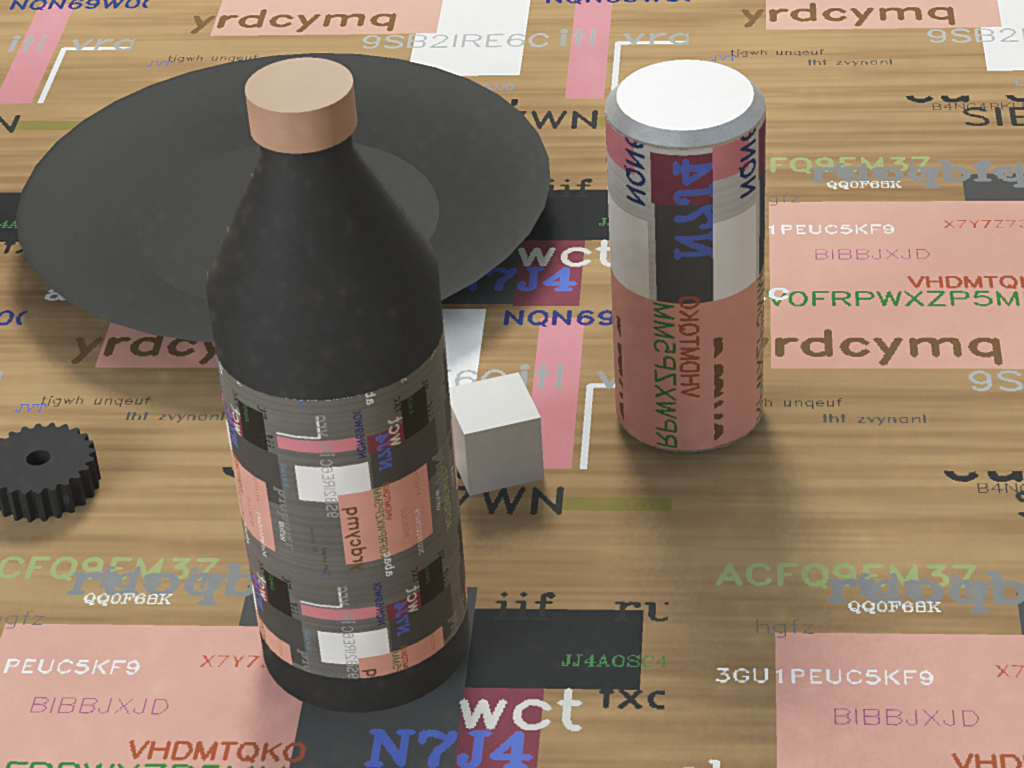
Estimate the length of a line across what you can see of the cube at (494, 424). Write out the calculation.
True size ≈ 3.8 cm
Edge pixels: (485, 380), (508, 486)
Size in the image = √((508 − 485)² + (486 − 380)²) = 108 px
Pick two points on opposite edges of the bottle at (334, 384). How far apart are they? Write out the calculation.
True size ≈ 6.7 cm
Edge pixels: (223, 401), (447, 367)
Size in the image = √((447 − 223)² + (401 − 367)²) = 227 px
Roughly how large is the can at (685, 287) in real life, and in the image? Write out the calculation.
True size ≈ 13.9 cm
Edge pixels: (685, 60), (685, 453)
Size in the image = 453 − 60 = 393 px
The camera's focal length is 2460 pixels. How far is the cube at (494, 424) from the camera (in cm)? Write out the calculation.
Depth = focal length × true size / size in the image = 2460 × 3.8 / 108 = 86.6 cm
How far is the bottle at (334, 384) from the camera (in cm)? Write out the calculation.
Depth = focal length × true size / size in the image = 2460 × 6.7 / 227 = 72.6 cm
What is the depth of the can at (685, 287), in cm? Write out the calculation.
Depth = focal length × true size / size in the image = 2460 × 13.9 / 393 = 87.0 cm
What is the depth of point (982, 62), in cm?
108.1
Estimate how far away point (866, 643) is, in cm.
79.3
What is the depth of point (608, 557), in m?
0.833
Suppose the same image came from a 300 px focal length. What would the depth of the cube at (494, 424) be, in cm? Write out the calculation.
Depth = focal length × true size / size in the image = 300 × 3.8 / 108 = 10.6 cm
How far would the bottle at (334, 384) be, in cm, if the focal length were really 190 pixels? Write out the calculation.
Depth = focal length × true size / size in the image = 190 × 6.7 / 227 = 5.6 cm
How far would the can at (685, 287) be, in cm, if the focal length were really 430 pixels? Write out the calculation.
Depth = focal length × true size / size in the image = 430 × 13.9 / 393 = 15.2 cm
